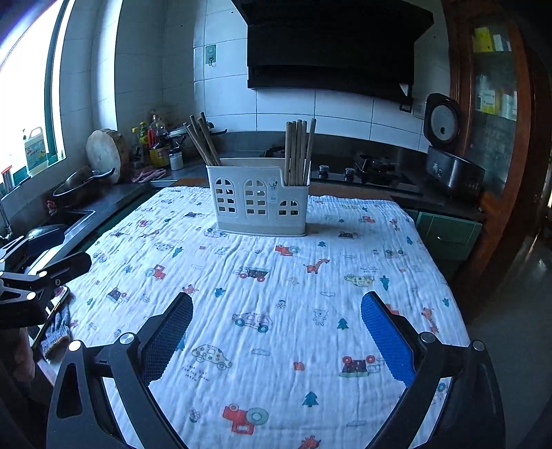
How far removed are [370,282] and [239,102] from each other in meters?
1.178

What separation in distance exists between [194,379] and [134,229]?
0.419 metres

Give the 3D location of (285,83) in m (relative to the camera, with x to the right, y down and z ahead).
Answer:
(0.052, -0.793, 0.906)

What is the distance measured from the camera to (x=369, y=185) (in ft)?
2.428

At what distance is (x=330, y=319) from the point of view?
0.261 metres

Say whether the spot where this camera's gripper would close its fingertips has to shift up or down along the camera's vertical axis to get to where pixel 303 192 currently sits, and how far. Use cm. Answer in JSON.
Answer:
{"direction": "up", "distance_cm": 11.3}

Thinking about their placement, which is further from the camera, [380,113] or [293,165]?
[380,113]

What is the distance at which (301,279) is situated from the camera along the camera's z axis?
32.4 centimetres

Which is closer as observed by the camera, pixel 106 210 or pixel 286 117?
pixel 106 210

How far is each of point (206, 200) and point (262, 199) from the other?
0.260 meters

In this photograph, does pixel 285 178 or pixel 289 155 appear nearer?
pixel 289 155

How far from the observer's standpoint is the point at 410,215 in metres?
0.700

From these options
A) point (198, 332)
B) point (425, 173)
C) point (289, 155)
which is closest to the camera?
point (198, 332)

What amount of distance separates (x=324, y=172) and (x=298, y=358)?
28.79 inches

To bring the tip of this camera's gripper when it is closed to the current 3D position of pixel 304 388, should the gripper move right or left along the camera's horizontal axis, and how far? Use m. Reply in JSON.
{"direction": "right", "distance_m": 0.030}

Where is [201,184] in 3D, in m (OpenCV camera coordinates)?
(-0.257, -0.175, 0.696)

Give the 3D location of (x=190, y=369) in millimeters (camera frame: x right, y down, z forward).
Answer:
(-98, 156, 198)

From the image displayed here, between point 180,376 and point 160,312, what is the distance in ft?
0.360

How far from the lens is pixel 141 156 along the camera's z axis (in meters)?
0.900

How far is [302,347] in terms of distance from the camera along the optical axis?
0.751 ft

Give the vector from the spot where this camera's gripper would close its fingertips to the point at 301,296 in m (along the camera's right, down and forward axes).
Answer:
(0.037, 0.052, 0.168)

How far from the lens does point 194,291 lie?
302mm

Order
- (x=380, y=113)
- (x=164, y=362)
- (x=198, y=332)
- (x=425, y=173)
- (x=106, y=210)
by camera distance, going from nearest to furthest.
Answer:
(x=164, y=362)
(x=198, y=332)
(x=106, y=210)
(x=425, y=173)
(x=380, y=113)

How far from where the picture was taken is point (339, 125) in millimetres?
1038

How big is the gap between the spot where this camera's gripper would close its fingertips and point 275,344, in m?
0.141

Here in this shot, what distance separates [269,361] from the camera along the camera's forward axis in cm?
21.4

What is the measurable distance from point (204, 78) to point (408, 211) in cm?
129.8
